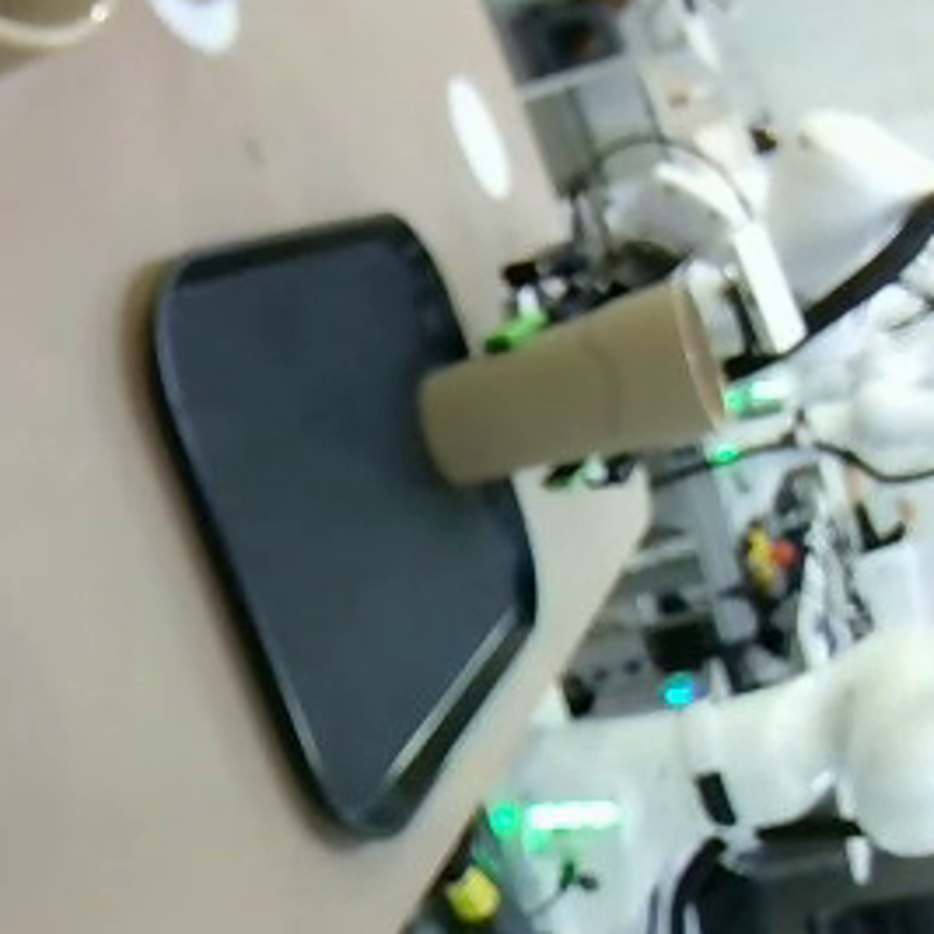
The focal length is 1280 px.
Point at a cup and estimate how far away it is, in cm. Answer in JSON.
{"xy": [624, 379], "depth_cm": 63.8}
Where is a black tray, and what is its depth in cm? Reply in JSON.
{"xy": [376, 578], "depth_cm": 61.4}
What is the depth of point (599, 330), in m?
0.647
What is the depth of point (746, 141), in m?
2.218
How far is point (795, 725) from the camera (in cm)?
99.1
